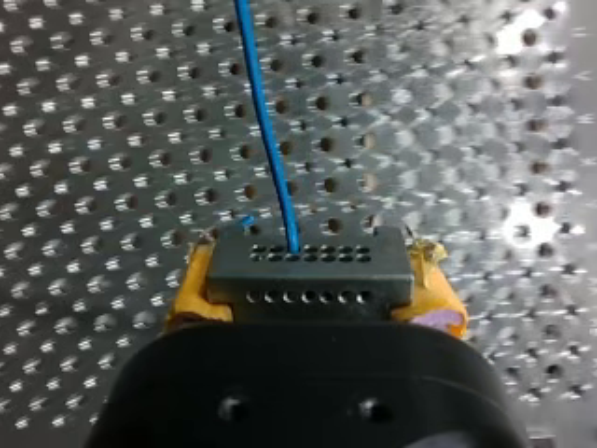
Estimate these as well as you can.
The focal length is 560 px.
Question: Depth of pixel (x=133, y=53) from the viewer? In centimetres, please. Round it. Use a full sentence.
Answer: Pixel (x=133, y=53) sits 29 centimetres from the camera.

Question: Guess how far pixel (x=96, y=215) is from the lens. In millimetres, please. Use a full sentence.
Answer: Looking through the camera, pixel (x=96, y=215) is about 294 millimetres away.

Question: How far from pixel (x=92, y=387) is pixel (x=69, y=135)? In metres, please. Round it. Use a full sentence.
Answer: The straight-line distance between pixel (x=69, y=135) and pixel (x=92, y=387) is 0.13 metres.

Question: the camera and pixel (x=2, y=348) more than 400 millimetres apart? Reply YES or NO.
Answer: NO.

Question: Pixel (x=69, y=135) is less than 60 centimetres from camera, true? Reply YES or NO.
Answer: YES.

